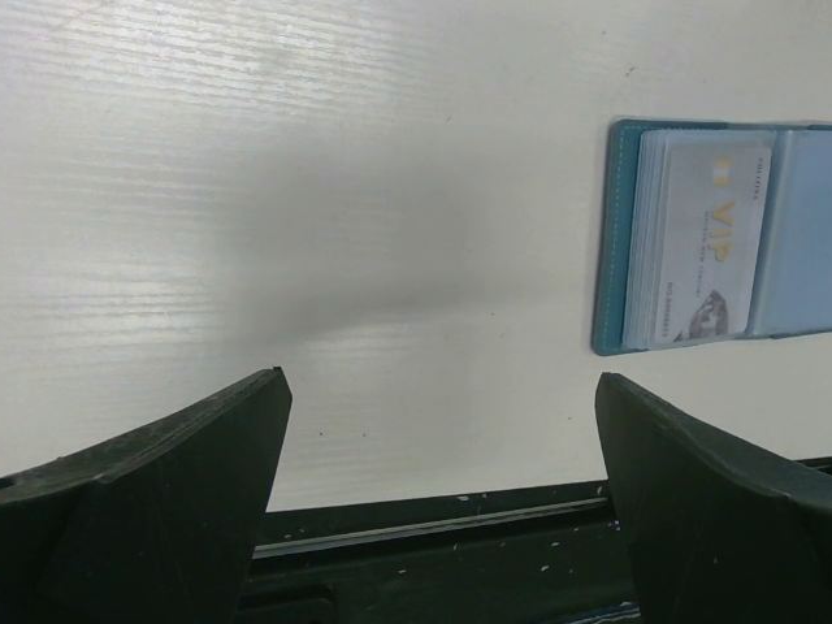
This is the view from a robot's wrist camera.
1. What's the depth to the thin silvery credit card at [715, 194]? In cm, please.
24.2
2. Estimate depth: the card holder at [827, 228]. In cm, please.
26.8
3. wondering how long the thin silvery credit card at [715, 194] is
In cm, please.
8.8
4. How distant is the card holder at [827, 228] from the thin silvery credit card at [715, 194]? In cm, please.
7.1
